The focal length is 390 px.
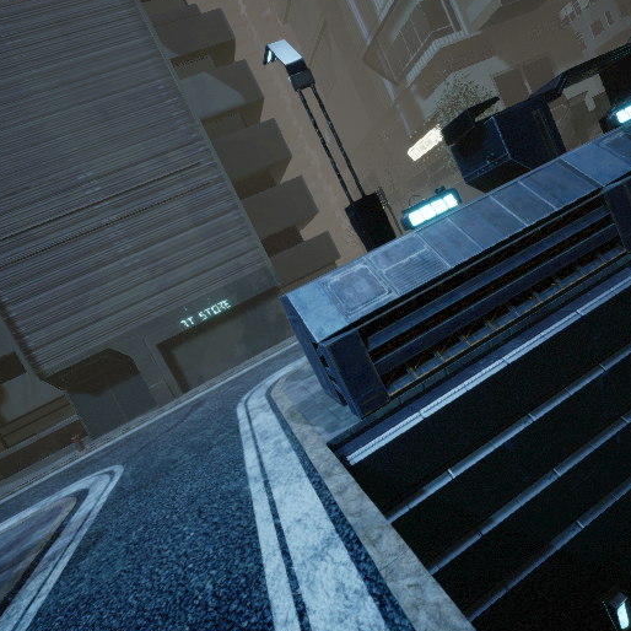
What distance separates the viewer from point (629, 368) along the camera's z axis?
6089mm

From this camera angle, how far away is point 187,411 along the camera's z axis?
12.0 meters

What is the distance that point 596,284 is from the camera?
6.46 meters

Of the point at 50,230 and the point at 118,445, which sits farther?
the point at 50,230

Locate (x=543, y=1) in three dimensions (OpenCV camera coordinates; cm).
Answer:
(1649, -2272, 2741)

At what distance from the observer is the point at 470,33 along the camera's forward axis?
27.6 meters

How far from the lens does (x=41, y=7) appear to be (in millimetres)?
13952

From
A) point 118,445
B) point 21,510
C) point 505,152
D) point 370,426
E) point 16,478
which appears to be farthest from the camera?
point 16,478

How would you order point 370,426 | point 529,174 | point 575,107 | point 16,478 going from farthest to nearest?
point 575,107 → point 16,478 → point 529,174 → point 370,426

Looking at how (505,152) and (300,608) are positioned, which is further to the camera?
(505,152)

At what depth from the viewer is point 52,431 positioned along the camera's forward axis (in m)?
16.8

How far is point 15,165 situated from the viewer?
1382 centimetres

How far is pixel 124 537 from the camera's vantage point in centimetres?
564

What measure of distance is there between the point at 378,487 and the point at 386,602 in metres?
2.47

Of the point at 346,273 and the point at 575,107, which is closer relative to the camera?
the point at 346,273

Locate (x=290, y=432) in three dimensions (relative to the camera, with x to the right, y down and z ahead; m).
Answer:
(-0.40, 1.89, 6.44)

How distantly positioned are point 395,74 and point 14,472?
122 ft

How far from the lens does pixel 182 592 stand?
382cm

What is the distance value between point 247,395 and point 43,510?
501 centimetres

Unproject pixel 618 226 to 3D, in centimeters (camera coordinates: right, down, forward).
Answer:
(520, -154, 658)

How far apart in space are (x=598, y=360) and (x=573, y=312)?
957mm

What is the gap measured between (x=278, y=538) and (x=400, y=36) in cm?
3676

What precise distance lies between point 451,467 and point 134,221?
1383 centimetres
